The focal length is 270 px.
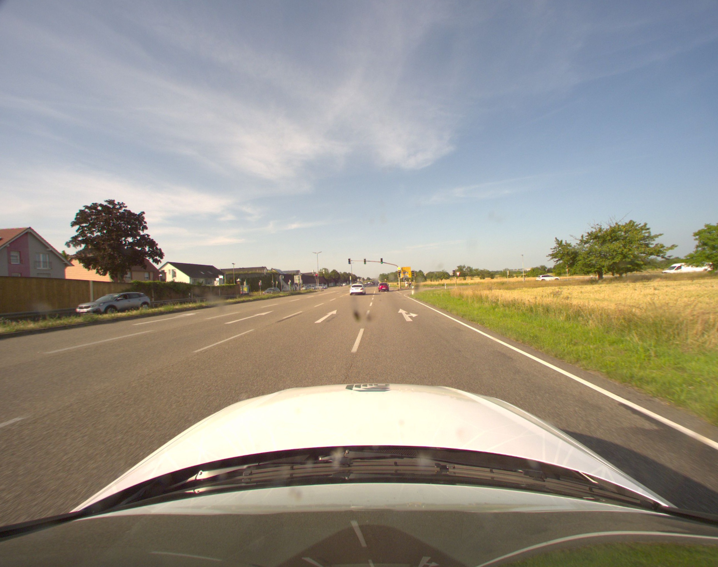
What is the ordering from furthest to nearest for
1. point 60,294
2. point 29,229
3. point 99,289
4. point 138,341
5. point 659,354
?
point 29,229 → point 99,289 → point 60,294 → point 138,341 → point 659,354

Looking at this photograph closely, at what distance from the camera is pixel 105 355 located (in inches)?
244

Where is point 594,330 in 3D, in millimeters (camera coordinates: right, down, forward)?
(5550, 1152, 6482)

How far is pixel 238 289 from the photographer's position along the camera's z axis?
45935 mm

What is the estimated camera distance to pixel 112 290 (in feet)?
79.4

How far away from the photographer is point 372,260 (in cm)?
5592

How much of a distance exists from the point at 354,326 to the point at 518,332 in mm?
4967

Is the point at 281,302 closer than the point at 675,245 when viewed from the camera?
Yes

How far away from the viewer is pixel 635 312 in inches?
271

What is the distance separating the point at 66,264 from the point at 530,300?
2255 inches

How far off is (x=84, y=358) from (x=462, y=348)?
326 inches

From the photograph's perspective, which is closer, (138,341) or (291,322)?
(138,341)

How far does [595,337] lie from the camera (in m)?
6.04

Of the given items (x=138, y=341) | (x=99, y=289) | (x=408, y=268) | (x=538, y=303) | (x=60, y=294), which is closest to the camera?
(x=138, y=341)

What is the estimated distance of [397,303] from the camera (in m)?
18.2

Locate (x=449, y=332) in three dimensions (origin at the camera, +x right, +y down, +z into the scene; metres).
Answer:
(2.48, 1.45, 7.84)

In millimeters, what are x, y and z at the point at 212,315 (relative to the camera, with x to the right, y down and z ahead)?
(-7836, 1719, 13867)

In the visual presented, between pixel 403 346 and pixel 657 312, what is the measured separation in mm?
5748

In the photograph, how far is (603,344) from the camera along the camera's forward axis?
18.7 feet

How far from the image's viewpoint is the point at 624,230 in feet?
97.2

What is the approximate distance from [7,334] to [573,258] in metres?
46.1

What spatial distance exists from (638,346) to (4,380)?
11.4 m
